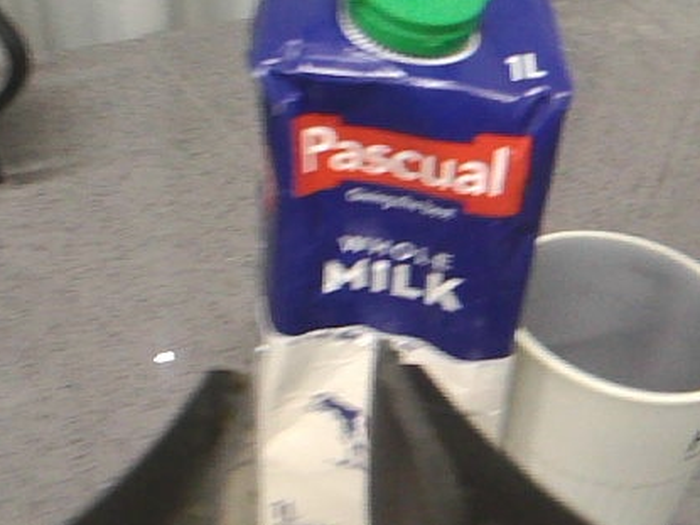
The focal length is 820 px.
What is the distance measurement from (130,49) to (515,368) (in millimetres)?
468

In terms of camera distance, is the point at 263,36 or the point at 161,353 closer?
the point at 263,36

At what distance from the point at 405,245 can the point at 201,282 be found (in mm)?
227

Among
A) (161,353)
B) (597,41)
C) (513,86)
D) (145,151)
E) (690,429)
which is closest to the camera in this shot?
(513,86)

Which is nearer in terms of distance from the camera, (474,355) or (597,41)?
(474,355)

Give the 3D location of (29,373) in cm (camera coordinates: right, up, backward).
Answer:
(-13.9, -4.8, -35.7)

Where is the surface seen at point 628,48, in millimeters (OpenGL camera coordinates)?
(225, 174, -678)

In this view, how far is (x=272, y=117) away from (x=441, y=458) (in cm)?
11.3

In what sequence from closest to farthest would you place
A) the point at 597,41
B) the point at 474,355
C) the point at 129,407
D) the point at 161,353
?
the point at 474,355 → the point at 129,407 → the point at 161,353 → the point at 597,41

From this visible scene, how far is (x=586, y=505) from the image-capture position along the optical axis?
0.27 metres

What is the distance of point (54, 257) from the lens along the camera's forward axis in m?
0.42

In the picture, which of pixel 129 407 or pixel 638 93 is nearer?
pixel 129 407

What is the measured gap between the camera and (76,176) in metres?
0.48

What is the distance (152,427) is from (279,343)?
0.14 m

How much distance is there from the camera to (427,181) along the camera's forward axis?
194 mm

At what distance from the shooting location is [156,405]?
34.8 cm

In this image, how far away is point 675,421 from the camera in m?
0.24

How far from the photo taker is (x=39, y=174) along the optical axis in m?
0.48

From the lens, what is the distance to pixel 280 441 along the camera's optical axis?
0.25 m

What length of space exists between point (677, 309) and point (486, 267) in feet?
0.38

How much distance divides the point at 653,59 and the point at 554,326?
0.43 m

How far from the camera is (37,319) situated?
0.38 meters

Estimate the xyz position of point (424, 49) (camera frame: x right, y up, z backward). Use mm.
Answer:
(16, 46, -180)
